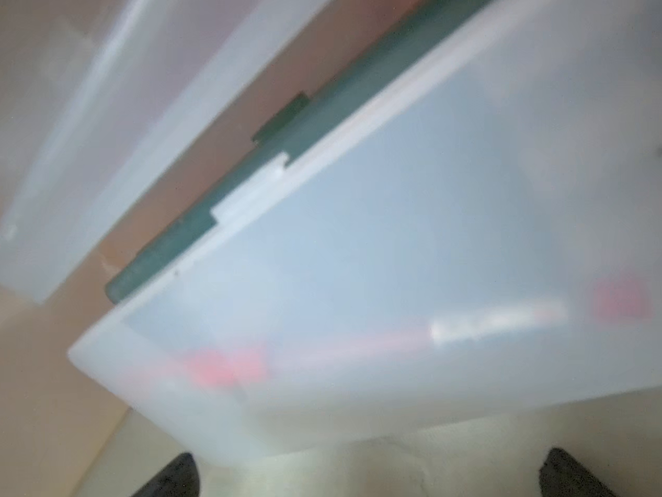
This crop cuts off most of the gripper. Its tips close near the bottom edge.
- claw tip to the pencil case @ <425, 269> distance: 56 mm
